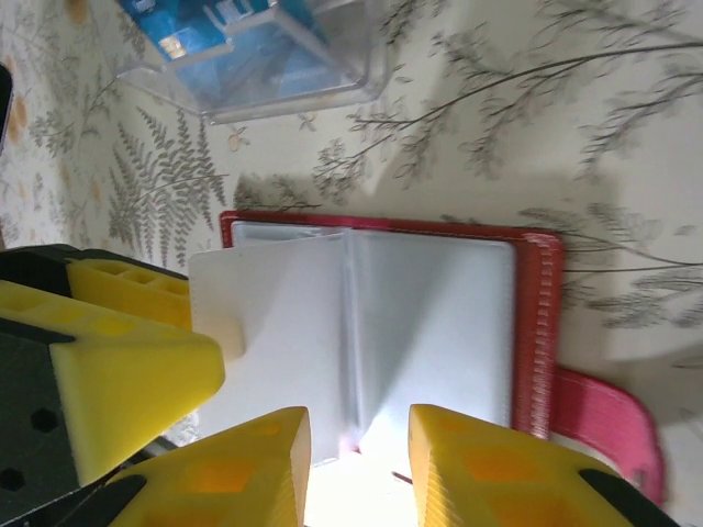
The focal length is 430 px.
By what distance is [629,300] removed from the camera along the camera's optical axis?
0.112 metres

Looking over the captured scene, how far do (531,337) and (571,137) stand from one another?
0.058 metres

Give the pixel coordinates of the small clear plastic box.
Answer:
(330, 82)

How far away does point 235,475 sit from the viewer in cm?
7.1

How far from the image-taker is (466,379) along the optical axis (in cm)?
14.5

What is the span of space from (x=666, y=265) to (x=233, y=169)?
17.7 cm

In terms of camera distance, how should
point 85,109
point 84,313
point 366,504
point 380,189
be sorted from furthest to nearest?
1. point 85,109
2. point 366,504
3. point 380,189
4. point 84,313

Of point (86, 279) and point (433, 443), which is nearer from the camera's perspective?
point (433, 443)

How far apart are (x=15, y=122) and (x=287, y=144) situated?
38.7 centimetres

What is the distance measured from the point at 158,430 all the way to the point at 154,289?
0.051m

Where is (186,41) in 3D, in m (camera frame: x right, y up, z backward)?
(-0.065, 0.086, -0.164)

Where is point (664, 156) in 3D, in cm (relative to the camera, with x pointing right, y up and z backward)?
(7.4, 2.6, -10.2)

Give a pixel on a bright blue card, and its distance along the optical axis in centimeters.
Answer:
[236,49], 13.5 centimeters

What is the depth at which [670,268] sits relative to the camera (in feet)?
0.345

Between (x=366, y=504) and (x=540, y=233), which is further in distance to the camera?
(x=366, y=504)

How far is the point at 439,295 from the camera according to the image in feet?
0.471

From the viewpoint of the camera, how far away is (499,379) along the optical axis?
0.139 metres

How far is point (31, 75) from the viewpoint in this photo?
0.359 meters

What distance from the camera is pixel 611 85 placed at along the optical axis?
4.15 inches
